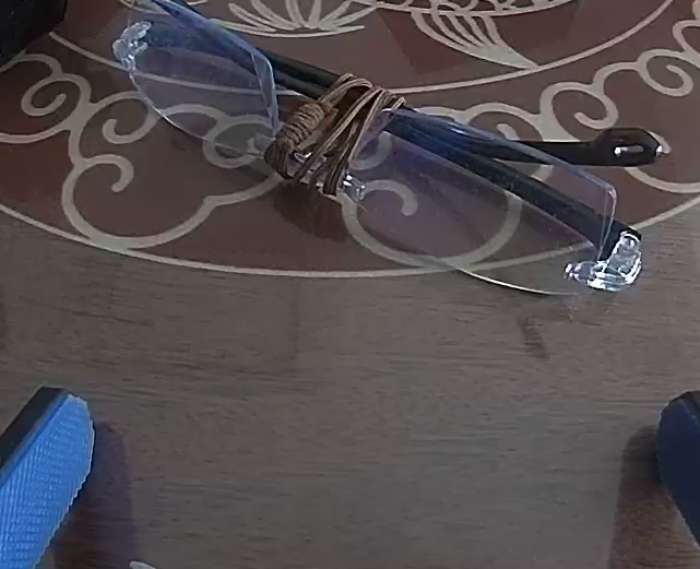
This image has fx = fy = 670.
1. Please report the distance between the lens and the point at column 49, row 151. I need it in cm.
15.0 cm.
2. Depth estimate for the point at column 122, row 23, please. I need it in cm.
17.3 cm.
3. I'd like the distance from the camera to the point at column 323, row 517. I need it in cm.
10.9 cm.
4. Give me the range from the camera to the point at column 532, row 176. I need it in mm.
140 mm.
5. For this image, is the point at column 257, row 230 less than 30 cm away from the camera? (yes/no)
Yes.
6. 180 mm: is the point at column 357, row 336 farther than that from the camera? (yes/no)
No.
